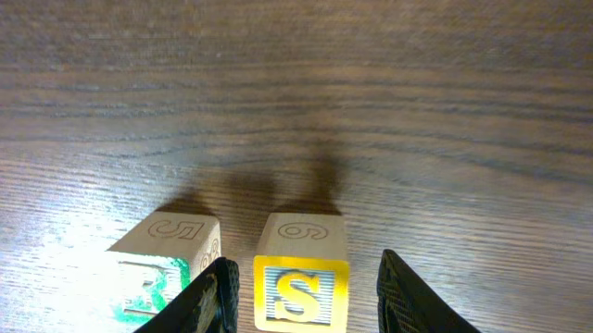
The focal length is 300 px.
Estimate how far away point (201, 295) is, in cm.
7.1
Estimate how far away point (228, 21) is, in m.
0.105
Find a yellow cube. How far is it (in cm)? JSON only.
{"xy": [301, 267], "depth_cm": 9.5}
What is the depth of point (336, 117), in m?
0.111
